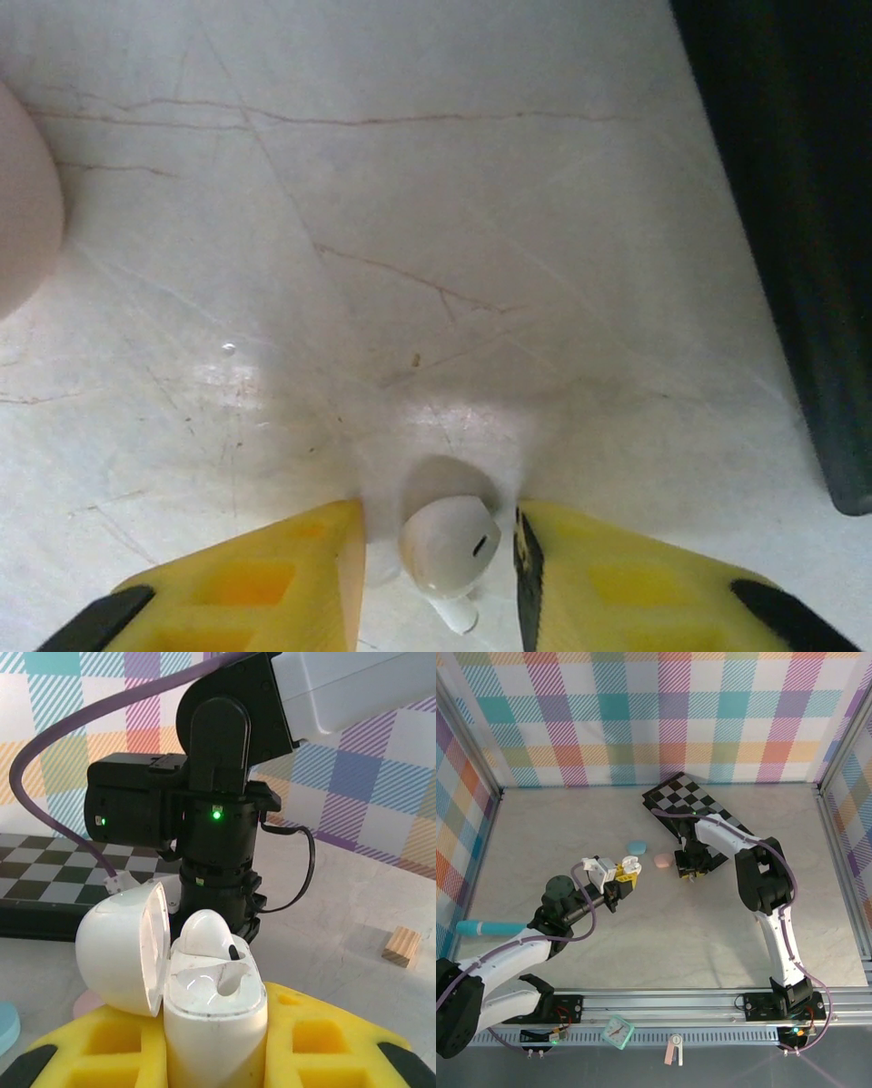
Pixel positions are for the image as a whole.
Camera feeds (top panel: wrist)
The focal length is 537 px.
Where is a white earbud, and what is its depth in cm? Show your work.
Location: (449, 541)
Edge pixels: (417, 588), (499, 532)
Span in the image = sqrt((499 - 417)^2 + (588 - 532)^2) = 99 px
Physical span ≈ 1.6 cm
Distance from the camera = focal length * physical span / span in the image = 537 * 1.6 / 99 = 8.7 cm
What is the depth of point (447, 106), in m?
0.06
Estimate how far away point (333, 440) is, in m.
0.09
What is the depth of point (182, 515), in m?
0.10
